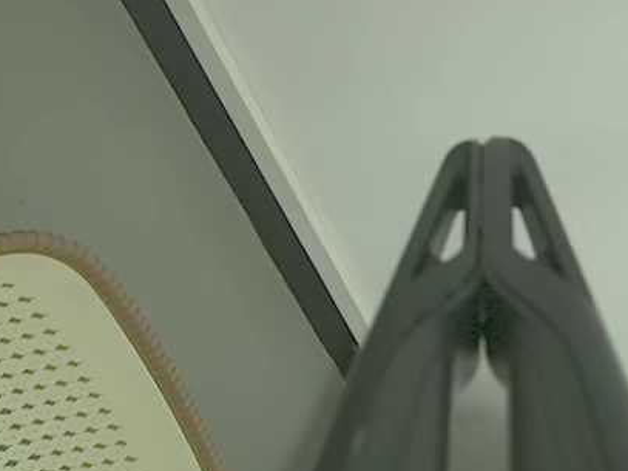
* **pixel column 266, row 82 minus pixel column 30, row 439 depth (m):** 0.131
